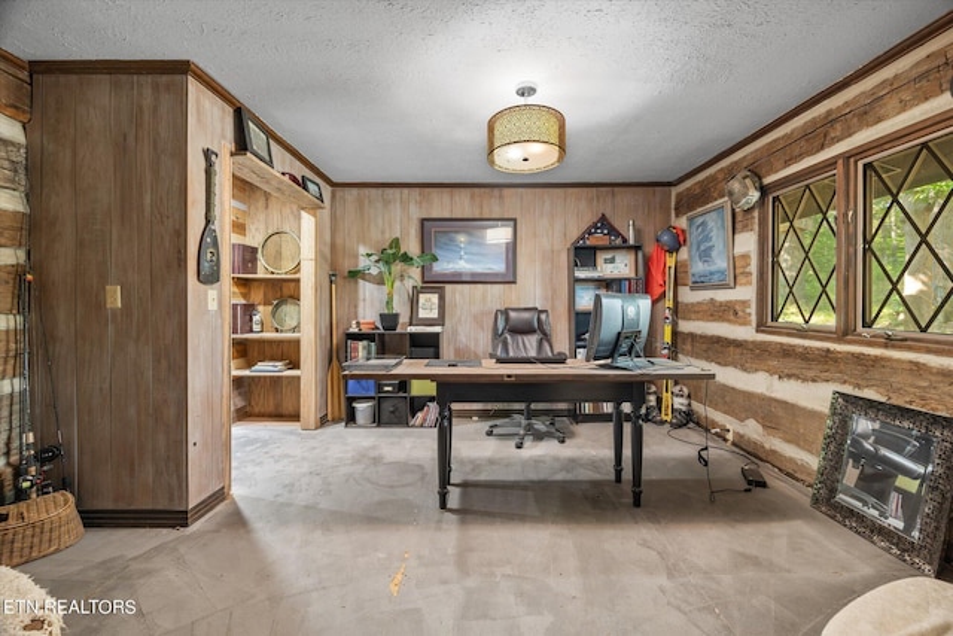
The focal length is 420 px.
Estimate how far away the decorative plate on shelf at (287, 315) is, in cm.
423.4
